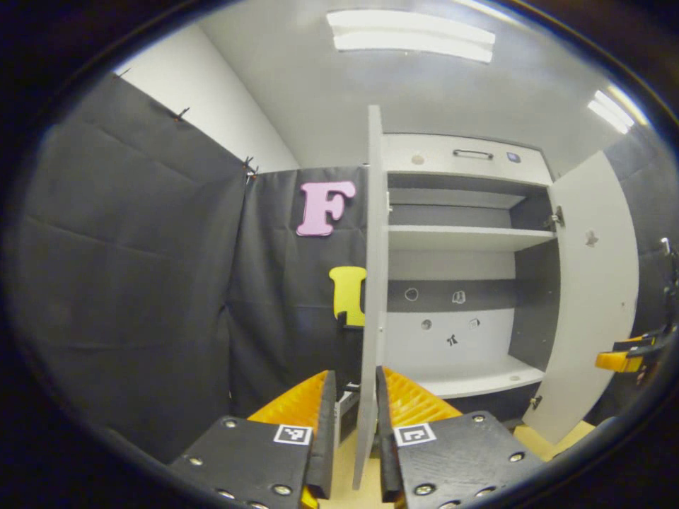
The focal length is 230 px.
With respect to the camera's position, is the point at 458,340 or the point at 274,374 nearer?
the point at 458,340

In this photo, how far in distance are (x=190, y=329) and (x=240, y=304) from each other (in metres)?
0.27

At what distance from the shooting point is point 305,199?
95.9 cm

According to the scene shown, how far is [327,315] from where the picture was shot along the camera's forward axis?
853 millimetres

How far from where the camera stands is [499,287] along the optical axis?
535 millimetres

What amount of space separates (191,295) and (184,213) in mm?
392

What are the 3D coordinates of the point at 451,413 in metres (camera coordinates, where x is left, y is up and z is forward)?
(-0.048, -0.079, 0.066)

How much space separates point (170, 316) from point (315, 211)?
0.79m

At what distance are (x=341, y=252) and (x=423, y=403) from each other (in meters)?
0.82

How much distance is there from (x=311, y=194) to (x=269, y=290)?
50.7 cm

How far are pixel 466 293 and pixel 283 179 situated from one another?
37.09 inches

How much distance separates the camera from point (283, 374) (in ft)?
2.71

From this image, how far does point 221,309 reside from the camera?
3.016ft

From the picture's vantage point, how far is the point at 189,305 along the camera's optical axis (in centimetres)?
77.2

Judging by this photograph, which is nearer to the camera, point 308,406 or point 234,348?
point 308,406

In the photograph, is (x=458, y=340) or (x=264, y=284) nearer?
(x=458, y=340)

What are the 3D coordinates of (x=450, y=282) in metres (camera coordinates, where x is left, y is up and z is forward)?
(-0.309, -0.088, 0.571)

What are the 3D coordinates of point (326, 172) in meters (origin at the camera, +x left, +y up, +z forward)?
(0.063, 0.424, 0.973)

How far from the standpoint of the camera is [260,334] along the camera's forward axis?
0.88 m

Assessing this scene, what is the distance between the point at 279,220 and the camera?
96.4 centimetres

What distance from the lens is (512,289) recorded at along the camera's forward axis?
20.72 inches

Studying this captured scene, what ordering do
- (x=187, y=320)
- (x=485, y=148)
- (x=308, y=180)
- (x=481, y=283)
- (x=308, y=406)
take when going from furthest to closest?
(x=308, y=180), (x=187, y=320), (x=481, y=283), (x=485, y=148), (x=308, y=406)

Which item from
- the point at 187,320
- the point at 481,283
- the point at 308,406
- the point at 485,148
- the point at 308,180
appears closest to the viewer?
the point at 308,406
